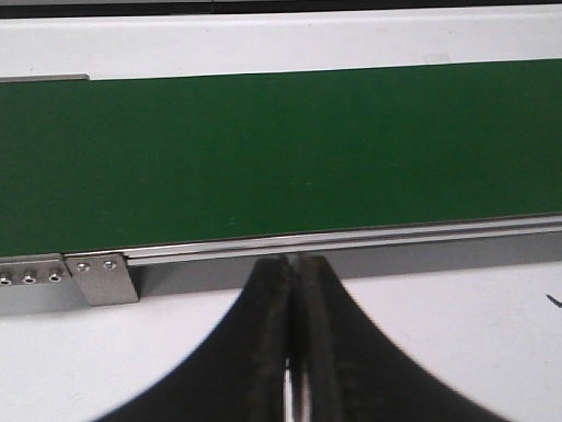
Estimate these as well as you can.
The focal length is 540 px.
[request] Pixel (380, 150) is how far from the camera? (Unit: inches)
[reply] 15.0 inches
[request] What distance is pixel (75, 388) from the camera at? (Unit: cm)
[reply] 35.3 centimeters
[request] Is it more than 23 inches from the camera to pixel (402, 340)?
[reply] No
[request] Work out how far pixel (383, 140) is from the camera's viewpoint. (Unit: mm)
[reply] 387 millimeters
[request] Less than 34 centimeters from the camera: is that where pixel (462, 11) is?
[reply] No
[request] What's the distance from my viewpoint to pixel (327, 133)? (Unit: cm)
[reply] 39.0 centimeters
